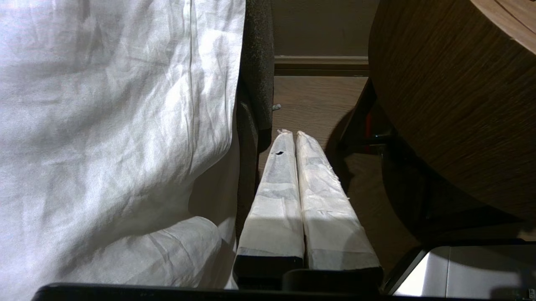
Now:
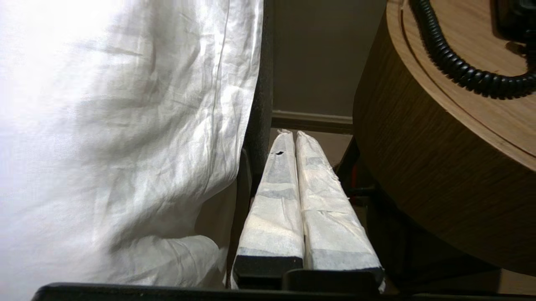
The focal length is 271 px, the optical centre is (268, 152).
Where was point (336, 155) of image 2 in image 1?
[348, 100]
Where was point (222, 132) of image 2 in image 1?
[205, 93]
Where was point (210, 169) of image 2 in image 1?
[192, 144]
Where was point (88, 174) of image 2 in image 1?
[3, 179]
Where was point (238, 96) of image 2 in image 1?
[222, 43]
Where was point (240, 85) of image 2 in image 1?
[223, 28]
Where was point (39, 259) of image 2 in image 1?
out of view
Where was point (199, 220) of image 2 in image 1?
[193, 198]
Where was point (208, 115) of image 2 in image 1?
[184, 73]
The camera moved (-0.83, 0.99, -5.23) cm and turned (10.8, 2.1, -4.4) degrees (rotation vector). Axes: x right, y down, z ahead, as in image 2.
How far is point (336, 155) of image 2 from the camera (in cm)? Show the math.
Same point in image 1: (348, 100)
Lens distortion: small
Without the rotation = (348, 100) rotated by (-10.8, -2.1, 4.4) degrees = (338, 158)
Parallax in y = 158 - 155 = 3 px, too small to triangulate
Depth ~ 87.7 cm
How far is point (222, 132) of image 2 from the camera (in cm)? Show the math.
Same point in image 1: (205, 93)
Lens distortion: small
Without the rotation = (205, 93) rotated by (-10.8, -2.1, 4.4) degrees = (199, 140)
Parallax in x = 199 - 222 = -23 px
Pixels from centre = 199 - 268 = -69 px
Depth = (focal length * move right - pixels from centre * move ahead) / parallax = (271 * (-0.83) - (-69) * (-5.23)) / (-23) = (-224.93 - 360.87) / (-23) = -585.8 / (-23) = 25.5 cm
